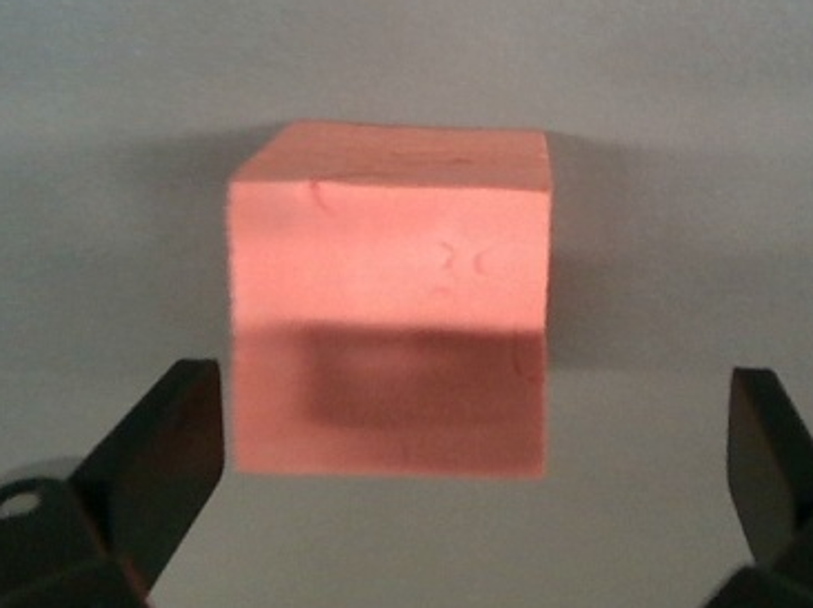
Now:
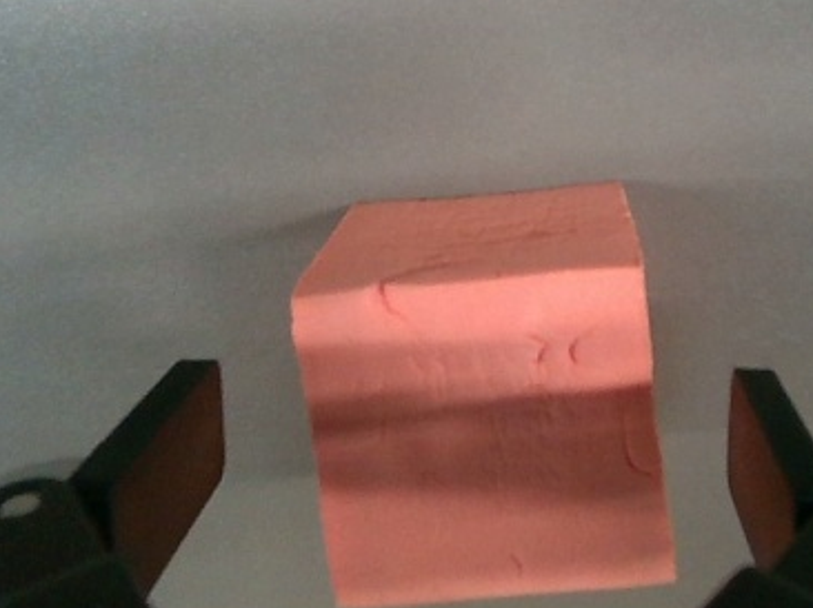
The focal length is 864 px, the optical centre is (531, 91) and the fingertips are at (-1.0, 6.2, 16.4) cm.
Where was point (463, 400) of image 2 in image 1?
[374, 293]
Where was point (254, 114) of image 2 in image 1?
[212, 24]
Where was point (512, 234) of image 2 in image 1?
[437, 158]
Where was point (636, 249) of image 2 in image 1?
[546, 180]
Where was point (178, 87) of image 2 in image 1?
out of view
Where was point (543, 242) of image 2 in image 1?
[464, 167]
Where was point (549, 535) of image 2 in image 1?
[437, 427]
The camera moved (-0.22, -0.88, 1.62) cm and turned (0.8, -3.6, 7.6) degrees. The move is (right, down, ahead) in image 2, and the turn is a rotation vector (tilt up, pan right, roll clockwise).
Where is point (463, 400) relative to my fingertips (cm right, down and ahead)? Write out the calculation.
Same point in image 1: (374, 293)
Lens distortion: small
Corrected for the turn = (374, 293) rotated by (-0.8, 3.6, -7.6) degrees = (458, 319)
Shift in y = 319 - 400 = -81 px
Pixels from centre = 319 - 91 = 228 px
Depth = (focal length * move down - pixels from centre * move ahead) / shift = (864 * (-0.88) - 228 * 1.62) / (-81) = (-760.32 - 369.36) / (-81) = -1129.68 / (-81) = 13.9 cm
Right of the camera = (x - centre x) * depth / focal length = (463 - 531) * 13.9 / 864 = -1.1 cm
Down from the camera = (y - centre y) * depth / focal length = (400 - 91) * 13.9 / 864 = 5.0 cm
Offset = (right, down, depth) - fingertips = (-1.1, 5.0, 13.9) - (-1.0, 6.2, 16.4) = (-0.1, -1.2, -2.5) cm
Between the fingers? maybe
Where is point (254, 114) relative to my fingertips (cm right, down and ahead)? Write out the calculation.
Same point in image 1: (212, 24)
Lens distortion: small
Corrected for the turn = (212, 24) rotated by (-0.8, 3.6, -7.6) degrees = (267, 76)
Shift in y = 76 - 114 = -38 px
Pixels from centre = 76 - 91 = -15 px
Depth = (focal length * move down - pixels from centre * move ahead) / shift = (864 * (-0.88) - (-15) * 1.62) / (-38) = (-760.32 - (-24.3)) / (-38) = -736.02 / (-38) = 19.4 cm
Right of the camera = (x - centre x) * depth / focal length = (254 - 531) * 19.4 / 864 = -6.2 cm
Down from the camera = (y - centre y) * depth / focal length = (114 - 91) * 19.4 / 864 = 0.5 cm
Offset = (right, down, depth) - fingertips = (-6.2, 0.5, 19.4) - (-1.0, 6.2, 16.4) = (-5.2, -5.7, 3.0) cm
Between the fingers? no
